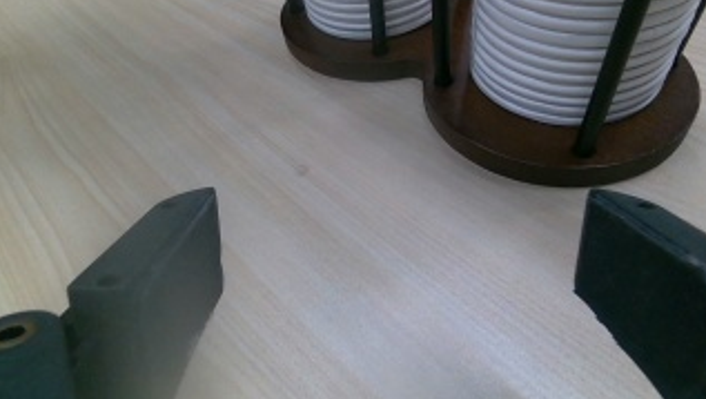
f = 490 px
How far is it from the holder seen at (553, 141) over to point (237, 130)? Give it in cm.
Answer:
13.4 cm or so.
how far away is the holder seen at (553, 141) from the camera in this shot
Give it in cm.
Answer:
It's 17.4 cm away.
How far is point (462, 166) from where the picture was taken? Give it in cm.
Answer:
Point (462, 166) sits about 18.8 cm away.
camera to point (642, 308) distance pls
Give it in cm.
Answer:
Close to 7.9 cm.
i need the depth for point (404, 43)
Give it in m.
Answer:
0.226 m from the camera.
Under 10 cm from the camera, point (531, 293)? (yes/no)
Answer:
no
